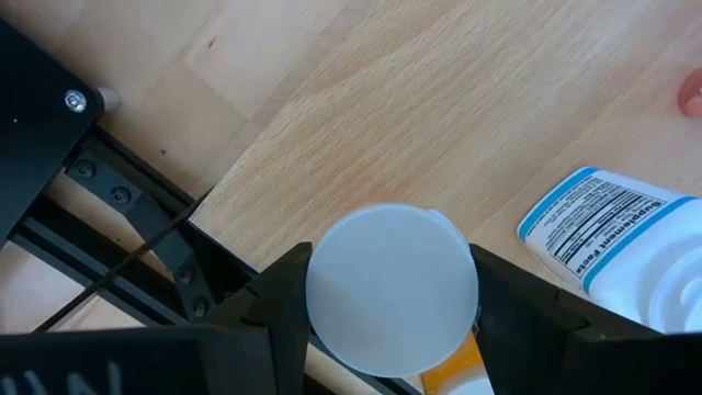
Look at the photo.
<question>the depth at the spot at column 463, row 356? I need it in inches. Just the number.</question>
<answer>5.4</answer>
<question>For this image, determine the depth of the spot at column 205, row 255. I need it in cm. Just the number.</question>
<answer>17.6</answer>
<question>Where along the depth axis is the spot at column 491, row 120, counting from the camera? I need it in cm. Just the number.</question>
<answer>16.3</answer>
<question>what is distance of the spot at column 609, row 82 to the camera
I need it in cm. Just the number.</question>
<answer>16.1</answer>
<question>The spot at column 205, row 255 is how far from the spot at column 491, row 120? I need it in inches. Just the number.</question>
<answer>6.0</answer>
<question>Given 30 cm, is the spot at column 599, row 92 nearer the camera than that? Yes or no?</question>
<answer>Yes.</answer>
